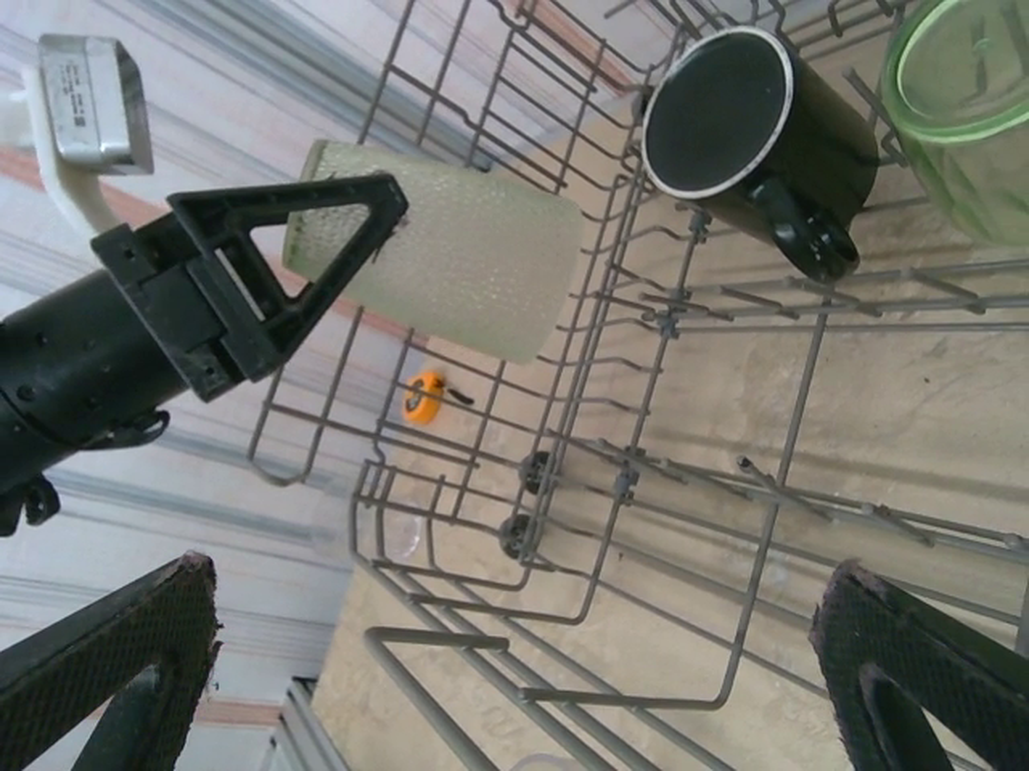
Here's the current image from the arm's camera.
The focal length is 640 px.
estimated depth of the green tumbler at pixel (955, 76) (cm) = 21.9
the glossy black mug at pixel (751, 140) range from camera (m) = 0.279
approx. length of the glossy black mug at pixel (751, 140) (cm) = 12.1
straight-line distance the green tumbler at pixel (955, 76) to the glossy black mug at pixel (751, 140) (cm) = 7.7
